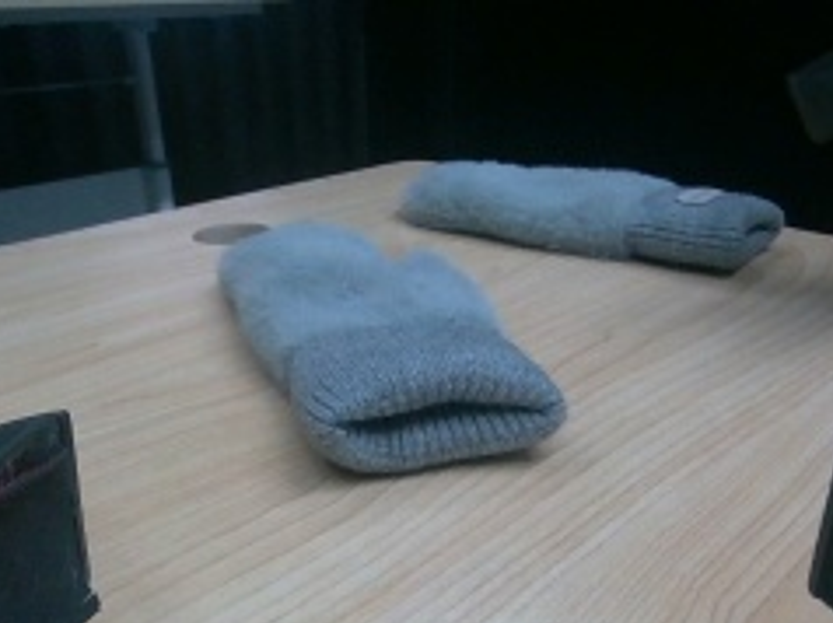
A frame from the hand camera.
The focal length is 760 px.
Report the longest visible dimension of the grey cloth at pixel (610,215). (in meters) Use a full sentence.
End to end, the grey cloth at pixel (610,215) spans about 0.217 m.
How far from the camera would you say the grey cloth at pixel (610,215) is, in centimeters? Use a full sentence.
The camera sees the grey cloth at pixel (610,215) at a depth of 41.5 cm.
